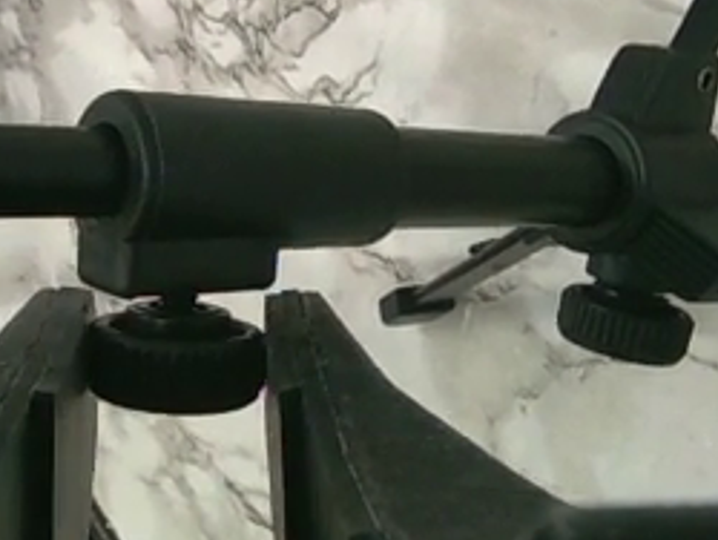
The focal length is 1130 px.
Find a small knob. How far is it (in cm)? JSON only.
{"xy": [630, 326], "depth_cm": 18.4}
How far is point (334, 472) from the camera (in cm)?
8.4
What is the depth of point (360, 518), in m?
0.072
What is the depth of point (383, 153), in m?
0.144
